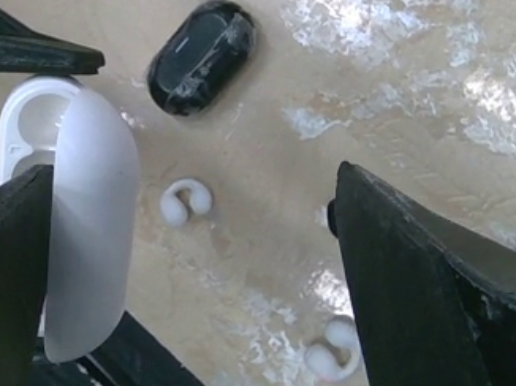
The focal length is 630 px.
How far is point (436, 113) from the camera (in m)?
0.291
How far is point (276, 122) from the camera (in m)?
0.321
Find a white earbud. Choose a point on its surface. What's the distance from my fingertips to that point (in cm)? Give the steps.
Where the fingertips would meet: at (195, 178), depth ≈ 14.9 cm
White earbud: at (200, 200), depth ≈ 32.3 cm
Ahead = object depth - fingertip depth = 32.3 - 14.9 = 17.4 cm
Right of the fingertips ≈ 0.1 cm
Down from the fingertips ≈ 3.2 cm
Distance = √(ahead² + right² + down²) = √(17.4² + 0.1² + 3.2²) = 17.7 cm
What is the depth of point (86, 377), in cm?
34.0
